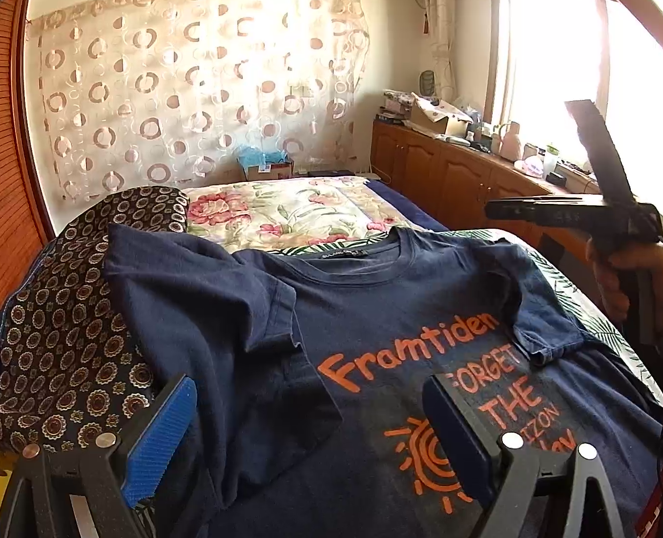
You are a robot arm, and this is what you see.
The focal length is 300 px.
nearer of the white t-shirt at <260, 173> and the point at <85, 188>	not in this picture
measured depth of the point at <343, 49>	1.652 m
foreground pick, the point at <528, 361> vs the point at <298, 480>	the point at <298, 480>
